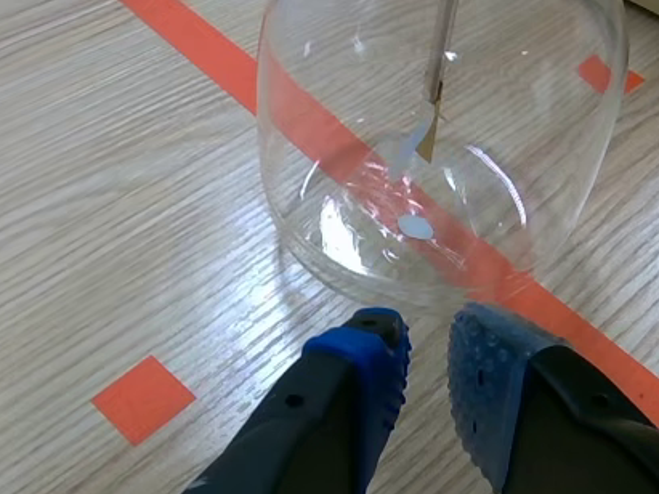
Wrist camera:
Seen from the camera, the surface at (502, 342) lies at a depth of 4.0 inches.
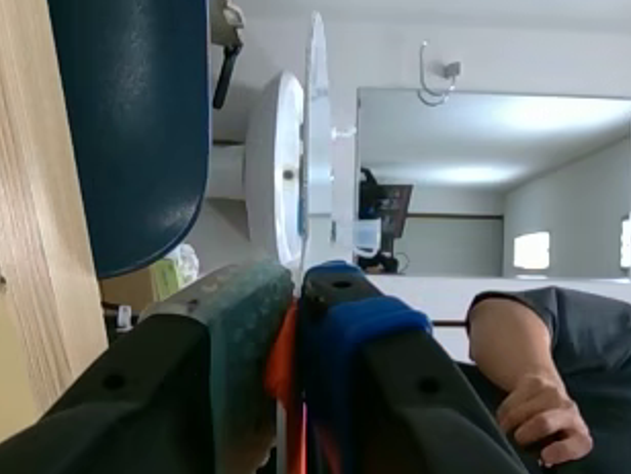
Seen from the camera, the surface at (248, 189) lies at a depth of 90.4 inches.
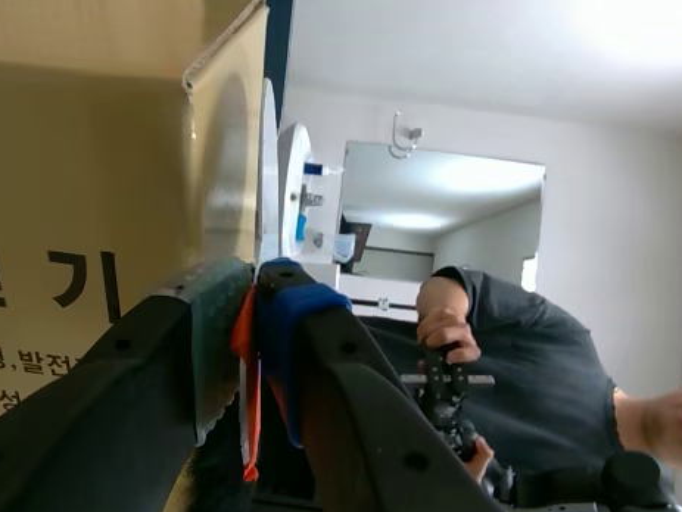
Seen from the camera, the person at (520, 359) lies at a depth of 41.0 inches.
